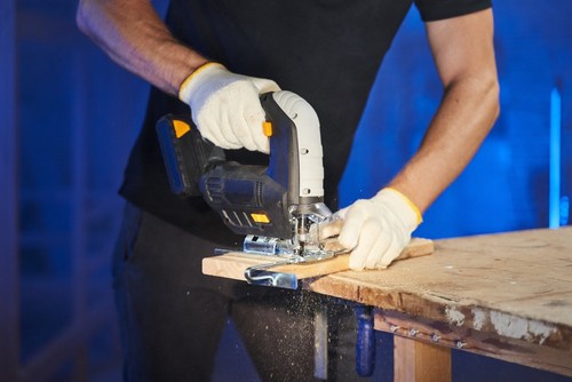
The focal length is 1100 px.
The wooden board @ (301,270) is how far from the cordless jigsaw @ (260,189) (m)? About 0.11 m.
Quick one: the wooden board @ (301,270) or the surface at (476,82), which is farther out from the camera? The surface at (476,82) is deeper.
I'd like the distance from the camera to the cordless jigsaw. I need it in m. It's 1.29 m away.
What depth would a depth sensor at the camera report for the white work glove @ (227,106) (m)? Around 1.31 m.
